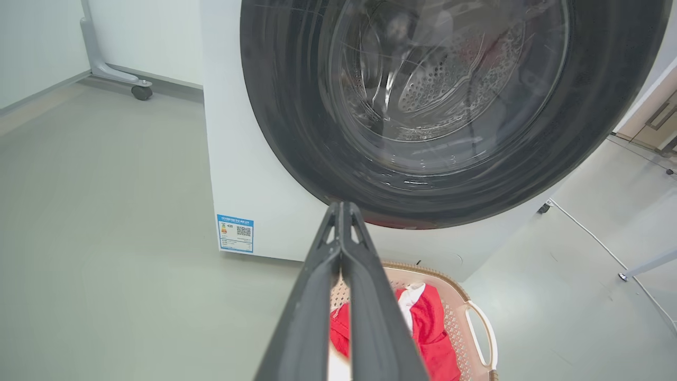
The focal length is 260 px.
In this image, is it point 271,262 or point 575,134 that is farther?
point 271,262

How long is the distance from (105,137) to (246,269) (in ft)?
2.19

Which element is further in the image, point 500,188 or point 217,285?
point 217,285

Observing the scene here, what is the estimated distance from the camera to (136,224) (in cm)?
59.8

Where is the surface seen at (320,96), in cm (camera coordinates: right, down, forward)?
(-2.7, -14.3, 34.4)

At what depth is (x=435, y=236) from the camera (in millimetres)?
540

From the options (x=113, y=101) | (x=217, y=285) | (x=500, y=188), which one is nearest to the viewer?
(x=500, y=188)

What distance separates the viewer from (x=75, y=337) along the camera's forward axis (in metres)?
0.41

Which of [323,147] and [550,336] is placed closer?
[323,147]

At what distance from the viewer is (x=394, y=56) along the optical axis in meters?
0.35

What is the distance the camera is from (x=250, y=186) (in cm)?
45.5

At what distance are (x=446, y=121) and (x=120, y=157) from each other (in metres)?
0.89

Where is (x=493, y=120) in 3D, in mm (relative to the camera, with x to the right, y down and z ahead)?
(240, -130, 401)

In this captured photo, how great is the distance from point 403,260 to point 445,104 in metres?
0.35

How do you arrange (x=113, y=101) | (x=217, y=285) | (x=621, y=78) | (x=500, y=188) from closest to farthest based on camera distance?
(x=621, y=78), (x=500, y=188), (x=217, y=285), (x=113, y=101)

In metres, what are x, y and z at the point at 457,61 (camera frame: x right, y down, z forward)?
(0.163, -0.198, 0.354)

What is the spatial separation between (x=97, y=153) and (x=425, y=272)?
95.2cm

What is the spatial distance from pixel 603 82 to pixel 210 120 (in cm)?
53.1

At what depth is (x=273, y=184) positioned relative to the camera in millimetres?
450

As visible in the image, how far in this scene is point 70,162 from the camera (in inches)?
26.68

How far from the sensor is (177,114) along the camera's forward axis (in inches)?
38.23

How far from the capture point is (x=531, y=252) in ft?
3.13

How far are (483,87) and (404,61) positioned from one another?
12.6cm
